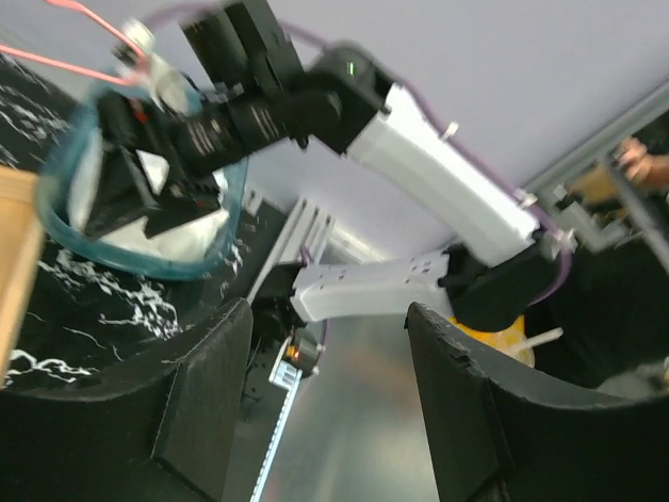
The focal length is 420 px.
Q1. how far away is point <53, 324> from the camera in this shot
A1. 50.4 cm or so.

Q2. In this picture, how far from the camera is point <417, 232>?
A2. Approximately 85.2 cm.

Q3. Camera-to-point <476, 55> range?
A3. It's roughly 59.6 cm from the lens.

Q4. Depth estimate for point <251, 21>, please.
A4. Estimated at 32.1 cm.

